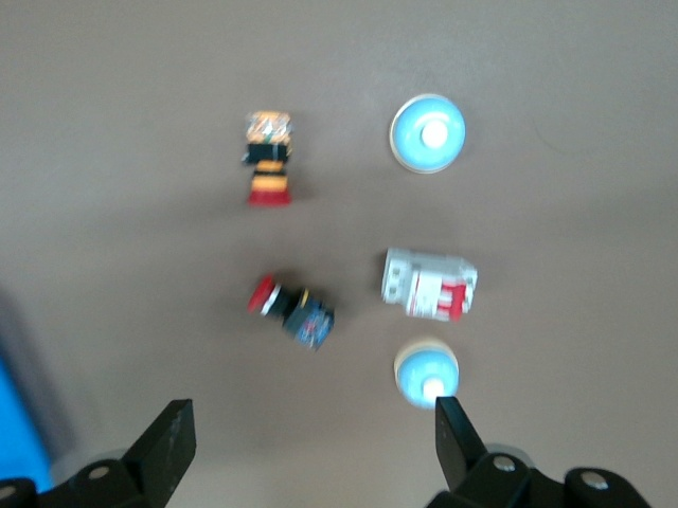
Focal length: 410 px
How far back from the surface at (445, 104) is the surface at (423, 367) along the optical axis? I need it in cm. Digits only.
6.2
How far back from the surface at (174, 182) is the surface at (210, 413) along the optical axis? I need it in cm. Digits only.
6.8
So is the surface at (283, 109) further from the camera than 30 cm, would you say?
yes
